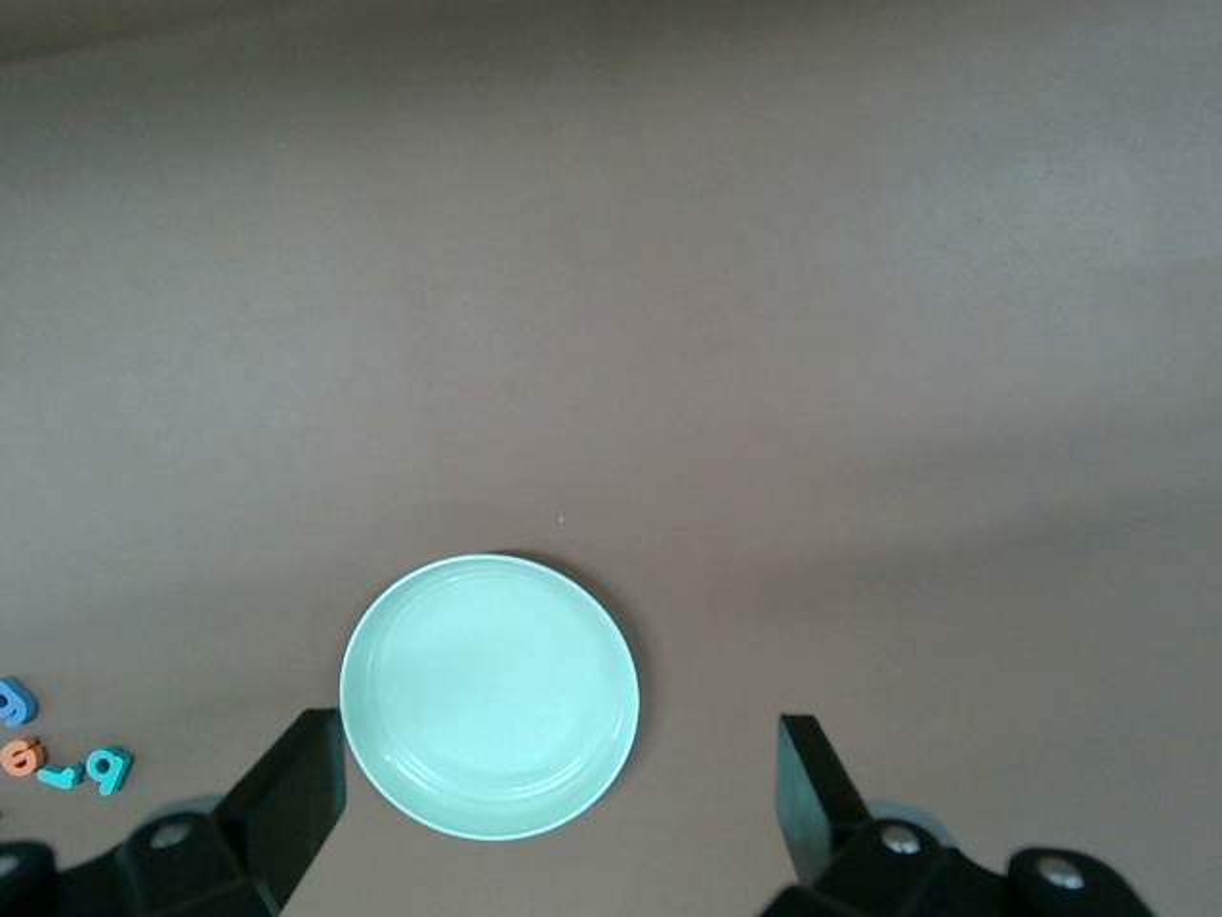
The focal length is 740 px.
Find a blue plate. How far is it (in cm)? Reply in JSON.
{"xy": [489, 696], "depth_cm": 51.0}
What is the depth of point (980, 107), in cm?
45.7
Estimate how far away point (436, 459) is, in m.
0.496
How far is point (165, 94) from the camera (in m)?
0.474
